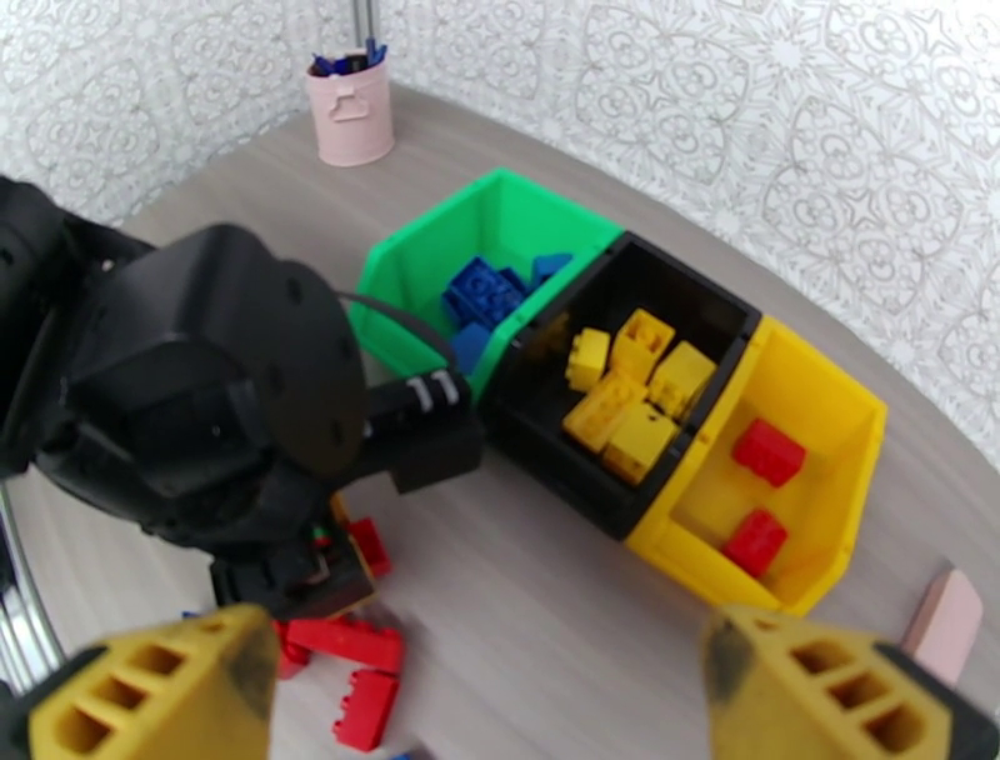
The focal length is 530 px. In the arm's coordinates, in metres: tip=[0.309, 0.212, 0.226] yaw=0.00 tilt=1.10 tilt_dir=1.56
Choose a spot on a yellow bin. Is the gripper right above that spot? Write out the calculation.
Yellow bin: pixel (825, 411)
Going straight down, the gripper lands at: (494, 687)
Offset right in the picture ≈ 0.244 m
Offset up in the picture ≈ 0.161 m
Picture right, in the arm's axes = (cos(yaw), sin(yaw)) = (cos(0.00), sin(0.00)) = (1.000, 0.000)
Picture up, in the arm's axes = (-sin(yaw), cos(yaw)) = (0.000, 1.000)
Move = offset right * picture right + offset up * picture up = 0.244 * (1.000, 0.000) + 0.161 * (0.000, 1.000) = (0.244, 0.161) m
New position = tip + move = (0.309, 0.212) + (0.244, 0.161) = (0.553, 0.373) m
Distance to move = sqrt(0.244^2 + 0.161^2) = 0.292 m
Lined up (within 0.02 m)? 0.292 >= 0.02, so no
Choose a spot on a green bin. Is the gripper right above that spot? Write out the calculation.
Green bin: pixel (506, 213)
Going straight down, the gripper lands at: (494, 687)
Offset right in the picture ≈ 0.011 m
Offset up in the picture ≈ 0.356 m
Picture right, in the arm's axes = (cos(yaw), sin(yaw)) = (cos(0.00), sin(0.00)) = (1.000, 0.000)
Picture up, in the arm's axes = (-sin(yaw), cos(yaw)) = (0.000, 1.000)
Move = offset right * picture right + offset up * picture up = 0.011 * (1.000, 0.000) + 0.356 * (0.000, 1.000) = (0.011, 0.356) m
New position = tip + move = (0.309, 0.212) + (0.011, 0.356) = (0.320, 0.568) m
Distance to move = sqrt(0.011^2 + 0.356^2) = 0.356 m
Lined up (within 0.02 m)? 0.356 >= 0.02, so no
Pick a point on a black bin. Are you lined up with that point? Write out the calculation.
Black bin: pixel (680, 293)
Going straight down, the gripper lands at: (494, 687)
Offset right in the picture ≈ 0.134 m
Offset up in the picture ≈ 0.249 m
Picture right, in the arm's axes = (cos(yaw), sin(yaw)) = (cos(0.00), sin(0.00)) = (1.000, 0.000)
Picture up, in the arm's axes = (-sin(yaw), cos(yaw)) = (0.000, 1.000)
Move = offset right * picture right + offset up * picture up = 0.134 * (1.000, 0.000) + 0.249 * (0.000, 1.000) = (0.134, 0.249) m
New position = tip + move = (0.309, 0.212) + (0.134, 0.249) = (0.443, 0.461) m
Distance to move = sqrt(0.134^2 + 0.249^2) = 0.283 m
Lined up (within 0.02 m)? 0.283 >= 0.02, so no
